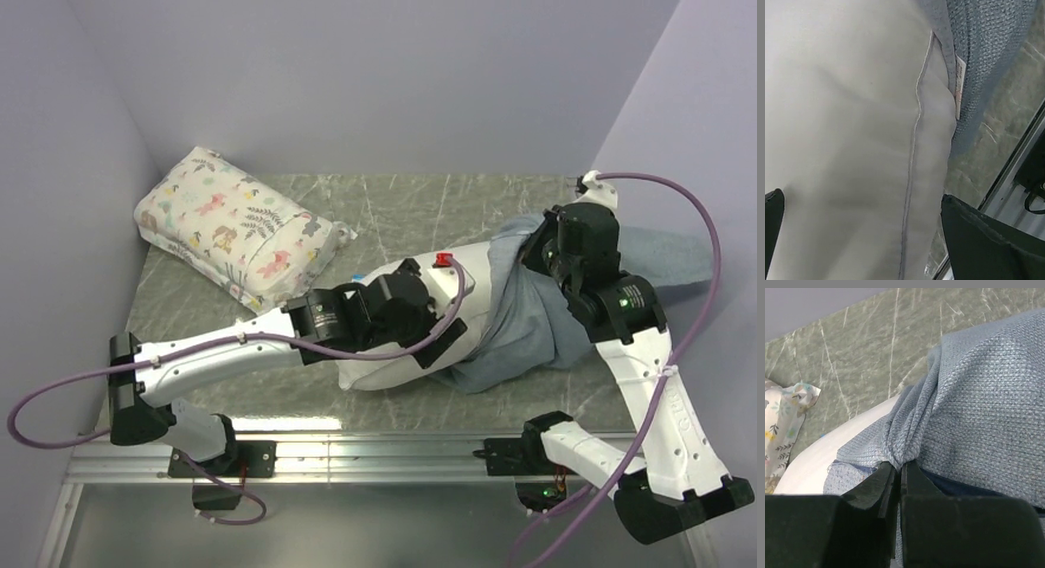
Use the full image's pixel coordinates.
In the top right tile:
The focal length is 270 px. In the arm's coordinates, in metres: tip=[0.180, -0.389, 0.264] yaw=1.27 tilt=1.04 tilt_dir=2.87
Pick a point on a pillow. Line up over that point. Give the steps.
Pillow: at (825, 137)
Going straight down, the gripper lands at: (862, 199)
Offset right in the image ≈ -0.021 m
Offset up in the image ≈ 0.034 m
Image right, in the arm's axes = (cos(yaw), sin(yaw)) = (cos(1.27), sin(1.27)) = (0.296, 0.955)
Image up, in the arm's axes = (-sin(yaw), cos(yaw)) = (-0.955, 0.296)
Move = offset right · image right + offset up · image up = -0.021 · (0.296, 0.955) + 0.034 · (-0.955, 0.296) = (-0.039, -0.010) m
New position = tip + move = (0.180, -0.389) + (-0.039, -0.010) = (0.141, -0.399) m
Distance to move = √((-0.039)² + (-0.010)²) = 0.040 m
Lined up to begin with (within 0.02 m)? 0.040 ≥ 0.02, so no
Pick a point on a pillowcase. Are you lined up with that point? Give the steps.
Pillowcase: at (986, 53)
Going straight down, the gripper lands at: (862, 199)
Offset right in the image ≈ 0.080 m
Offset up in the image ≈ 0.100 m
Image right, in the arm's axes = (cos(yaw), sin(yaw)) = (cos(1.27), sin(1.27)) = (0.296, 0.955)
Image up, in the arm's axes = (-sin(yaw), cos(yaw)) = (-0.955, 0.296)
Move = offset right · image right + offset up · image up = 0.080 · (0.296, 0.955) + 0.100 · (-0.955, 0.296) = (-0.072, 0.106) m
New position = tip + move = (0.180, -0.389) + (-0.072, 0.106) = (0.108, -0.283) m
Distance to move = √((-0.072)² + 0.106²) = 0.128 m
Lined up (within 0.02 m)? 0.128 ≥ 0.02, so no
